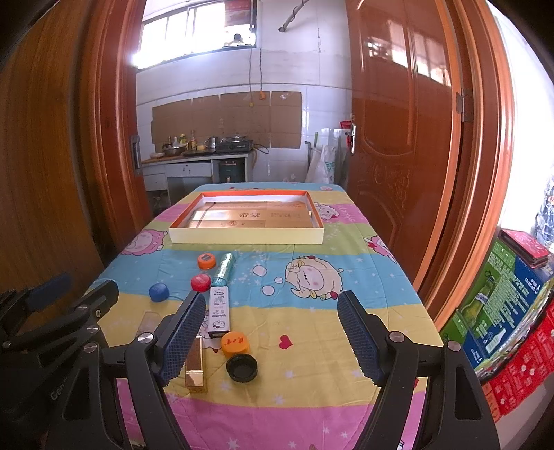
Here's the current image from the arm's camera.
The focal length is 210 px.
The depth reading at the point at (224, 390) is 6.3 inches.
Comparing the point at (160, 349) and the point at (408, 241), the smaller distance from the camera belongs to the point at (160, 349).
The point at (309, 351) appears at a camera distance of 8.0 inches.
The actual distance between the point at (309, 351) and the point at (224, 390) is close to 3.8 inches.
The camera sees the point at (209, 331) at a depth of 8.4 inches.
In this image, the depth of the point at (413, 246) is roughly 24.3 inches.
